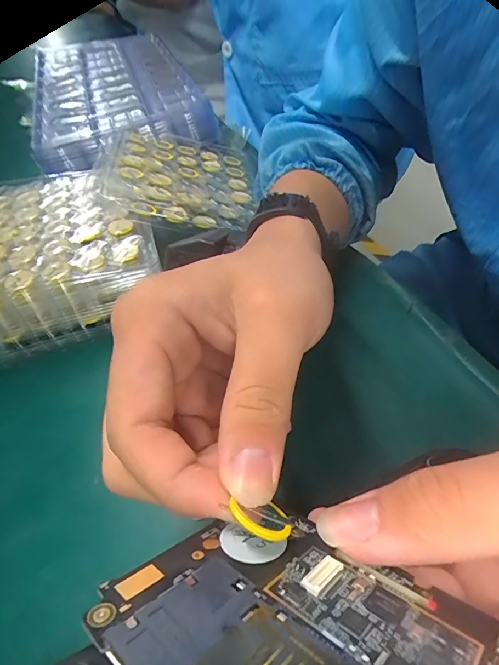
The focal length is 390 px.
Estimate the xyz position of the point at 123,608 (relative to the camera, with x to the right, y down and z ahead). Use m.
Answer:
(-0.030, 0.065, 0.093)

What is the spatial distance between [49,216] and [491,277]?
0.40 meters

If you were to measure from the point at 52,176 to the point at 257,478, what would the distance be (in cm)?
37.4

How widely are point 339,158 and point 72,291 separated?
0.732 feet

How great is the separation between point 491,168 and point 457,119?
0.04 m

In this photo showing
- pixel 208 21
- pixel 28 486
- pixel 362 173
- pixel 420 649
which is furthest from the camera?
pixel 208 21

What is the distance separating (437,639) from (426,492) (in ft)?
0.10

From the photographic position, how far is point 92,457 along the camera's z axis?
0.26 m

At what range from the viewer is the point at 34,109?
48.4 cm

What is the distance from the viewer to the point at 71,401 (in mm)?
282

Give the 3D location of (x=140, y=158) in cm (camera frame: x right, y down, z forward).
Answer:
(-10.4, -16.6, 37.5)

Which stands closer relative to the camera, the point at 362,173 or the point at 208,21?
the point at 362,173

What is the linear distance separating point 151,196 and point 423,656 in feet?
1.08

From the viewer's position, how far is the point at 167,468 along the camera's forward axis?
0.405 feet

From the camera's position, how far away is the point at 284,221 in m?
0.22

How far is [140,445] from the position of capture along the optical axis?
0.13 m

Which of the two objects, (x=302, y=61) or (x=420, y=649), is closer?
(x=420, y=649)

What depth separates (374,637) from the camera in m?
0.09

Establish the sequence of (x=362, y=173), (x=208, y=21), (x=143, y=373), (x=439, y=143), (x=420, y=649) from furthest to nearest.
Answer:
1. (x=208, y=21)
2. (x=362, y=173)
3. (x=439, y=143)
4. (x=143, y=373)
5. (x=420, y=649)

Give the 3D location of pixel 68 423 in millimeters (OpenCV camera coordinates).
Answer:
(-125, 63, 272)

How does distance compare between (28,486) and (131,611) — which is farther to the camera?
(28,486)

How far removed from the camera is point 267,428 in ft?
0.42

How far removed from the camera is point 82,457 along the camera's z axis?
0.26 metres
